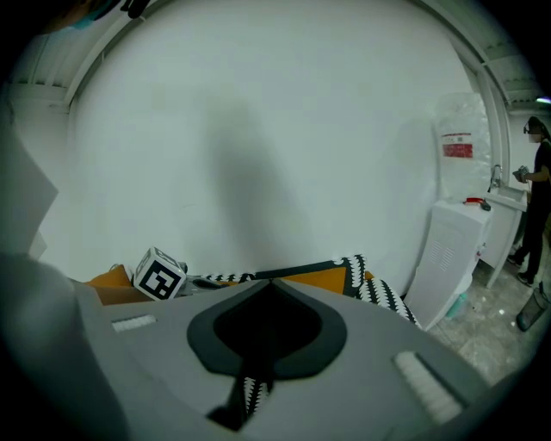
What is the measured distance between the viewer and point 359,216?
49.3 centimetres

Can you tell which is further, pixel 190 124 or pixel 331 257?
pixel 331 257

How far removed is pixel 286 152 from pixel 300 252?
410mm

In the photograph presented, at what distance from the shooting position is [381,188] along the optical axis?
1.476ft

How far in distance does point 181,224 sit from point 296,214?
50.5 cm

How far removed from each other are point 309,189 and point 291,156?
13.8 cm

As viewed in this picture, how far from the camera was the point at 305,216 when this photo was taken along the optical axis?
498mm

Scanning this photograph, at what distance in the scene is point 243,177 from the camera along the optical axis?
45.4cm

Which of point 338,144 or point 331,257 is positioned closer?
point 338,144

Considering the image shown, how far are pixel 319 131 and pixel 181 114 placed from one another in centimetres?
55.5

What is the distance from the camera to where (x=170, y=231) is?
522mm

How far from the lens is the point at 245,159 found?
435 mm

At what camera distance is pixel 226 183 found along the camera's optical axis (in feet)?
1.507

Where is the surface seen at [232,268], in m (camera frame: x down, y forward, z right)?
(0.239, 0.594, -0.205)

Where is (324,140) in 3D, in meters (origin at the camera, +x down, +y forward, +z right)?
(-0.281, 0.409, 0.176)

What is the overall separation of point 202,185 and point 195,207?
95 mm

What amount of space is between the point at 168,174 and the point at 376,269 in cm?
114.3

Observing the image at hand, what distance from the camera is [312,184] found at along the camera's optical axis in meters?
0.460

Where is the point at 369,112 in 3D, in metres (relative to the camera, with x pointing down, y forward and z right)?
(-0.422, 0.358, 0.374)

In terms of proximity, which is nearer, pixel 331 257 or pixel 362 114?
pixel 362 114

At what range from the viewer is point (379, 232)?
0.523 m
